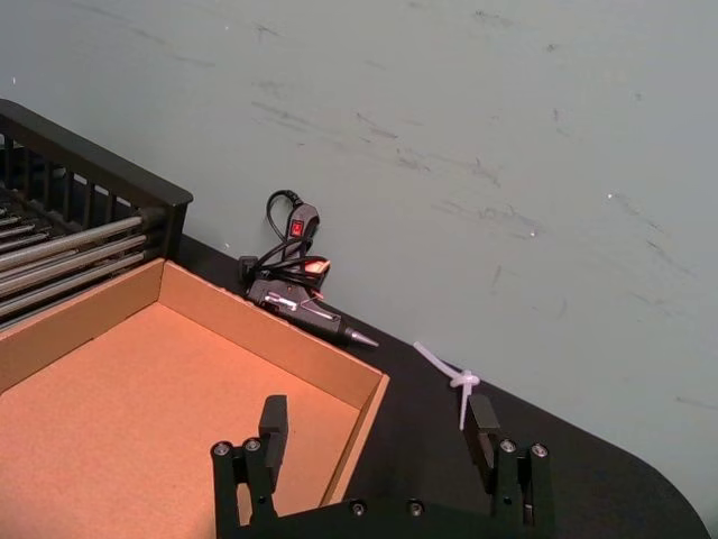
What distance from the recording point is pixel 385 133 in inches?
14.63

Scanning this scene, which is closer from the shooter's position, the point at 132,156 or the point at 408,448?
the point at 408,448

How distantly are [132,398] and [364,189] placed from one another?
243 millimetres

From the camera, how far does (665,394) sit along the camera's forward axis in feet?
1.245

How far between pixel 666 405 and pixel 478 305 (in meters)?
0.184

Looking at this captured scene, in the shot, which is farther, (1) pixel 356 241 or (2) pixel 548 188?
(1) pixel 356 241

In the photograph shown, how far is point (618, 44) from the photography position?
302 millimetres

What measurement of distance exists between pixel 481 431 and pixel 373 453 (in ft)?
0.537

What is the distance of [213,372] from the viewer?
1.045 ft

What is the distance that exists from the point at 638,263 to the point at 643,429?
0.161 meters

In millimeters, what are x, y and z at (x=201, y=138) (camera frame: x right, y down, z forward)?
(-157, -134, 429)

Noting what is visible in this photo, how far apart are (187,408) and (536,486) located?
0.724 ft

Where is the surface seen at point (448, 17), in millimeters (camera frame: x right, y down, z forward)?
(65, -194, 328)

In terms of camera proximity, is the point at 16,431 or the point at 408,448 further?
the point at 408,448

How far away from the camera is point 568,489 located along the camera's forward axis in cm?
34.4

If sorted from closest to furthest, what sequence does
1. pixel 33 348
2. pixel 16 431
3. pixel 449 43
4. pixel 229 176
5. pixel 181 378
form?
pixel 16 431 < pixel 33 348 < pixel 181 378 < pixel 449 43 < pixel 229 176

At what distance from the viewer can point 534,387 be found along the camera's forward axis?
414mm

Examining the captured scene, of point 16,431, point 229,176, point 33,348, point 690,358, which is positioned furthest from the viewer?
point 229,176

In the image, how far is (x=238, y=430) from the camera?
28.4 centimetres

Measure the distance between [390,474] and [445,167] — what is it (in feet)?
0.785

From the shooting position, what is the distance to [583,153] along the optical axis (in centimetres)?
33.2

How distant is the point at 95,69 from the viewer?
441 millimetres

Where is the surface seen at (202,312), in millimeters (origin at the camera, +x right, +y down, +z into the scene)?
(-127, 29, 352)
